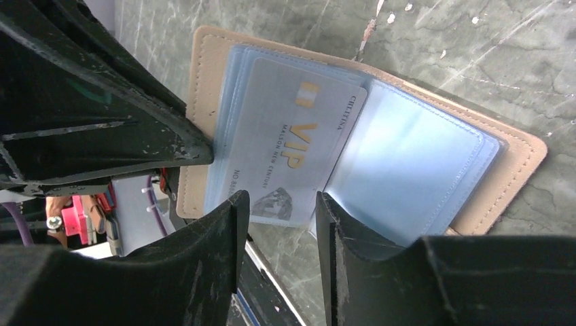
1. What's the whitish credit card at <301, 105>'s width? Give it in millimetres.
It's about 55 millimetres across.
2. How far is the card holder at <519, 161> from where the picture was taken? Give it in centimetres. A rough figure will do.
Its depth is about 10 centimetres.
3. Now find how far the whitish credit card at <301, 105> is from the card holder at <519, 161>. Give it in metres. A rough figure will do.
Looks like 0.09 metres.
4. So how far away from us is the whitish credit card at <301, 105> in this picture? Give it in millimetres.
Close to 137 millimetres.
